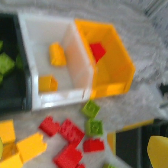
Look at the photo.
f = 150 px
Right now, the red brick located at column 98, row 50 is 279 mm from the gripper tips.
